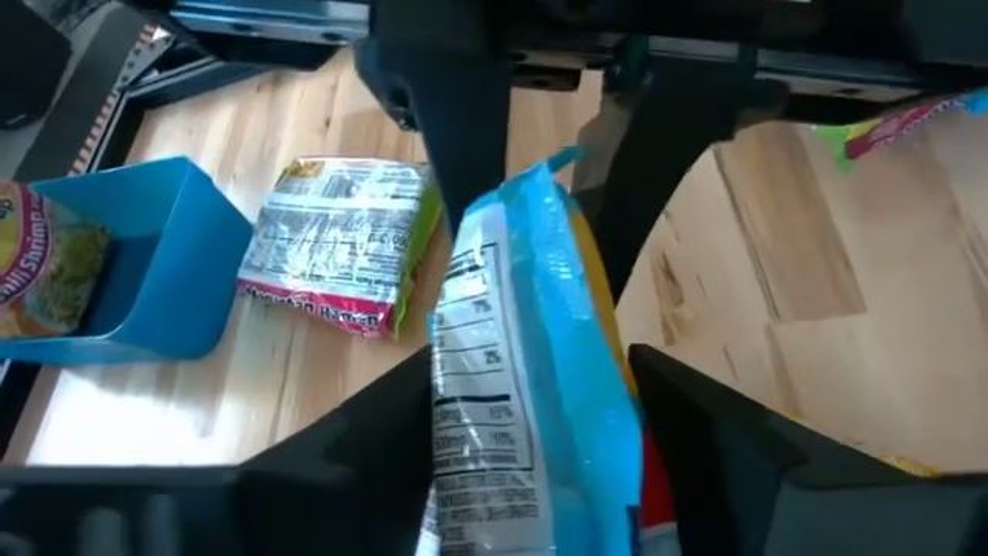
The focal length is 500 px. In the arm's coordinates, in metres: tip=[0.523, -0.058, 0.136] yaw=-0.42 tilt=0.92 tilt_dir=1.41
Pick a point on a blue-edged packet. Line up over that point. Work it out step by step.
Blue-edged packet: pixel (517, 386)
Where the gripper would land: (543, 369)
Gap right in the image ≈ 0.004 m
Gap up in the image ≈ -0.014 m
Image right, in the arm's axes = (cos(yaw), sin(yaw)) = (cos(-0.42), sin(-0.42)) = (0.913, -0.408)
Image up, in the arm's axes = (-sin(yaw), cos(yaw)) = (0.408, 0.913)
Move = gap right × image right + gap up × image up = 0.004 × (0.913, -0.408) + (-0.014) × (0.408, 0.913) = (-0.002, -0.014) m
New position = tip + move = (0.523, -0.058) + (-0.002, -0.014) = (0.521, -0.072) m
Length of the move = √((-0.002)² + (-0.014)²) = 0.014 m
Already lined up (within 0.02 m)? 0.014 < 0.02, so yes
